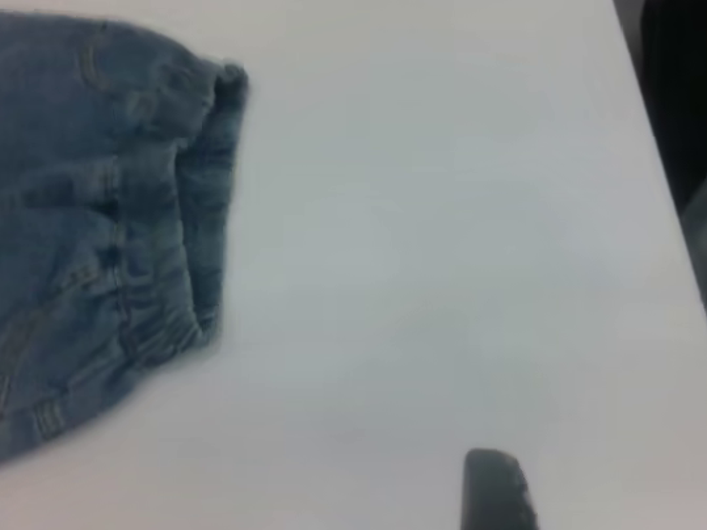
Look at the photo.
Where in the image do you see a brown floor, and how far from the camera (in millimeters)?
Not found.
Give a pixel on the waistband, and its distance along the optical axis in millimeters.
column 200, row 230, 492 mm
